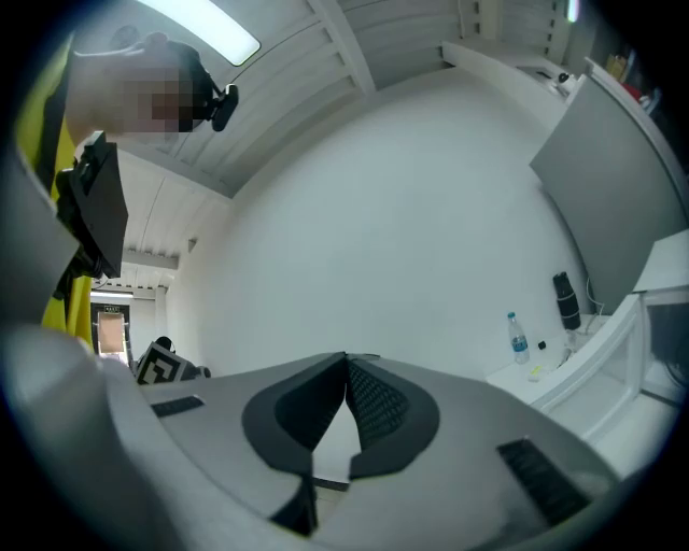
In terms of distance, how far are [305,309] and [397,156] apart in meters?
1.035

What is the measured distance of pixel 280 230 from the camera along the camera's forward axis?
3.522 feet

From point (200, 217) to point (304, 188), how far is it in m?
1.693

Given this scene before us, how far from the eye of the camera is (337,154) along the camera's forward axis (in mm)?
955

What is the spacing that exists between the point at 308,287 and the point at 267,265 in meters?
0.407

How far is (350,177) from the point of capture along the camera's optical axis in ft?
2.932

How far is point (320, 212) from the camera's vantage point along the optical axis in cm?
94.9

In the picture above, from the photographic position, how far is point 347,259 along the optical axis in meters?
0.841

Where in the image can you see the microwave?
[630,361]

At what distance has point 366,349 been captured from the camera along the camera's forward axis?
29.24 inches

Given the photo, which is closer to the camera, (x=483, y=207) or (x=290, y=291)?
(x=483, y=207)

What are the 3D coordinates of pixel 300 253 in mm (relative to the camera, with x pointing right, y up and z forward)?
(-277, 123, 971)

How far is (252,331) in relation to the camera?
109.4 centimetres

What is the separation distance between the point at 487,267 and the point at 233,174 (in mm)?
2211

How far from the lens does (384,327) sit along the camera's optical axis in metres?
0.720

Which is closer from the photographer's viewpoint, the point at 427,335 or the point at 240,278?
the point at 427,335

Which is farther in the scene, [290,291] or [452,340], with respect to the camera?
[290,291]

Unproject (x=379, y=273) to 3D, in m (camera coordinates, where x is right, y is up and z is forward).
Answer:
(0.160, -0.003, 0.762)
